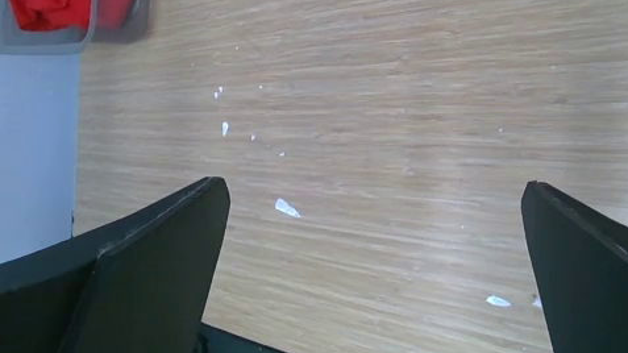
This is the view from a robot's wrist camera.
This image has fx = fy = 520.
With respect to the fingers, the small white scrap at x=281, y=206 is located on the left.
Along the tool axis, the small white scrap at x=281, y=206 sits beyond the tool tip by 187 mm.
